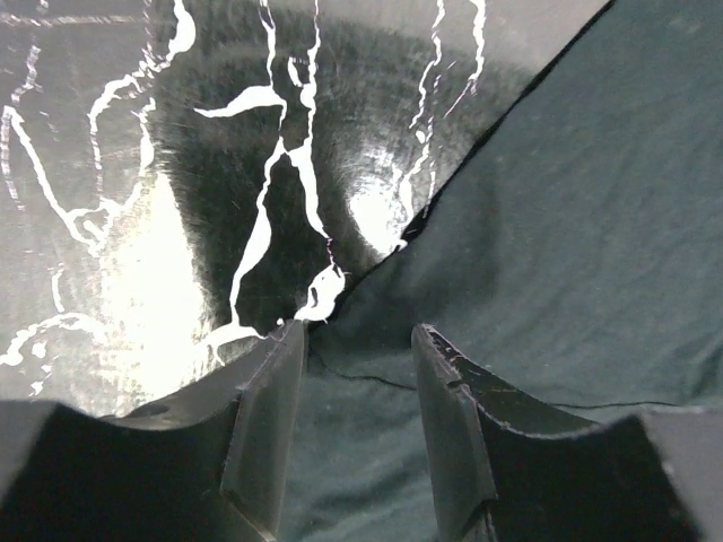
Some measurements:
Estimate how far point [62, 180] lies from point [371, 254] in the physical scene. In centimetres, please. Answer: 9.1
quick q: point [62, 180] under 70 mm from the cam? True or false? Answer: false
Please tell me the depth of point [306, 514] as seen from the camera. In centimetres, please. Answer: 18.6
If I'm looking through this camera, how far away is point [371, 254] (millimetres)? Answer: 148
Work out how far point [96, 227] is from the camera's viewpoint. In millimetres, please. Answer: 124
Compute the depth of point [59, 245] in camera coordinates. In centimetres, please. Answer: 12.3
